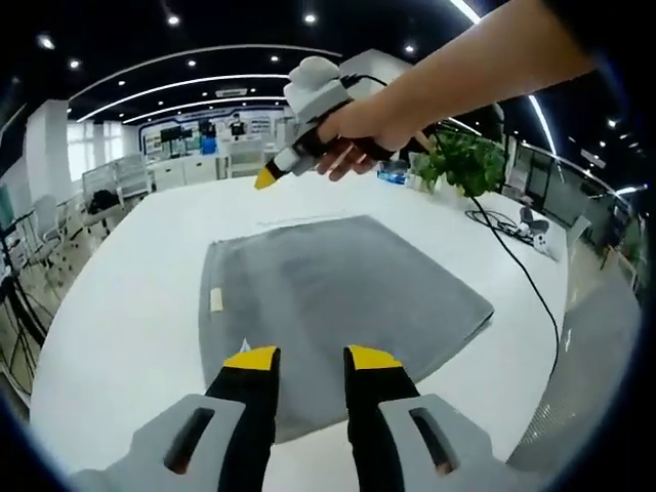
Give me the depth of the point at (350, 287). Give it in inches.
11.8

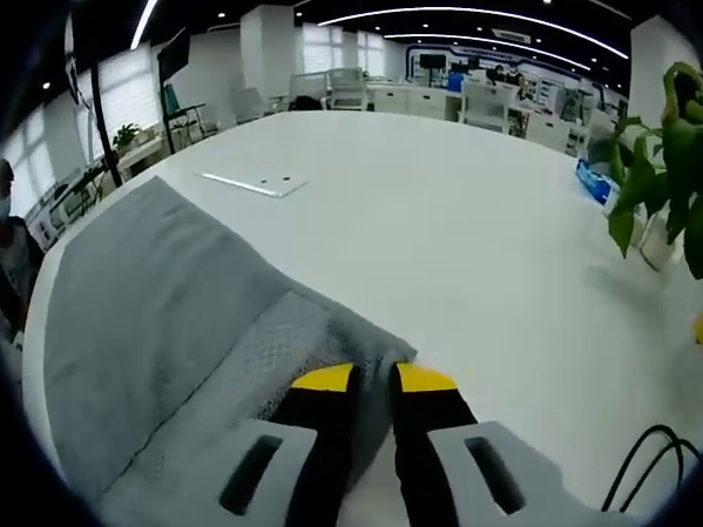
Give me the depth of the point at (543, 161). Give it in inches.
15.1

